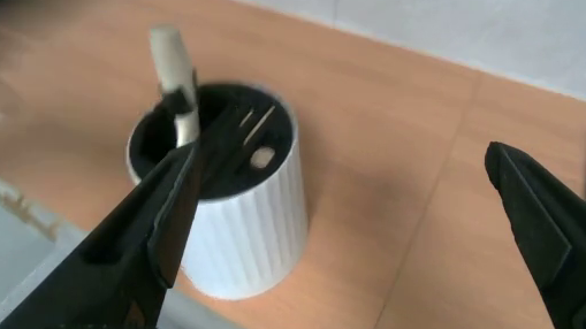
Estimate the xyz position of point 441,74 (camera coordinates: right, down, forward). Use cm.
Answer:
(28.1, -17.1, 69.2)

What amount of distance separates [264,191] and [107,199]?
0.344 meters

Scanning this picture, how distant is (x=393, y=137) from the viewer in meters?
0.600

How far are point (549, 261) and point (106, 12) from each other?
1.024 meters

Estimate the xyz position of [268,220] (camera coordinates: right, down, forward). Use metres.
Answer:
(-0.021, 0.049, 0.336)

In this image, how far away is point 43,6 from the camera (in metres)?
0.933

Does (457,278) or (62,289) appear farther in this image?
(457,278)

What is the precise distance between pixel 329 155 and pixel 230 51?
34.2 cm

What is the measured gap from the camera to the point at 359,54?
0.743m

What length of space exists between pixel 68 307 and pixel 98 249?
0.015 metres

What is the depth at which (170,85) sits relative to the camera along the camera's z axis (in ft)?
0.890

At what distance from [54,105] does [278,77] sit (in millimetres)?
399

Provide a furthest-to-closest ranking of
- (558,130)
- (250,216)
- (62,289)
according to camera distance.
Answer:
(558,130), (250,216), (62,289)

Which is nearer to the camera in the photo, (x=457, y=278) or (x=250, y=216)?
(x=250, y=216)

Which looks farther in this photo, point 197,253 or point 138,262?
point 197,253

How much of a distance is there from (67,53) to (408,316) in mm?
809

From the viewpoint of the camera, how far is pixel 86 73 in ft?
2.466

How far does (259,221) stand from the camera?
1.077 feet

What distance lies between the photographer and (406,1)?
69.8cm

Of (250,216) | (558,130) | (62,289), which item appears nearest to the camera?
(62,289)

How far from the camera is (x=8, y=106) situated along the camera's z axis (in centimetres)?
70.2

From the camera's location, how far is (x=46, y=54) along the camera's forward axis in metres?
0.800

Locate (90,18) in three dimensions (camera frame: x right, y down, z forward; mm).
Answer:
(-459, -332, 883)
